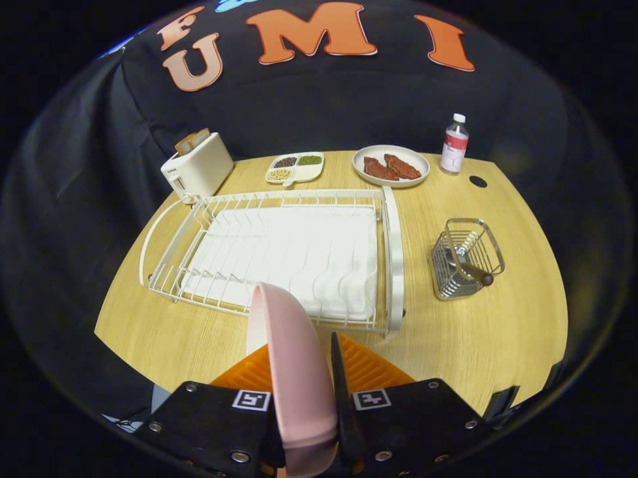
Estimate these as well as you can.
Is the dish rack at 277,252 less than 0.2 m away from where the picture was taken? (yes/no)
No
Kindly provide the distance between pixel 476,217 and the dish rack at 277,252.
Around 0.408 m
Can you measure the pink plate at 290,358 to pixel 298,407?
Around 0.030 m
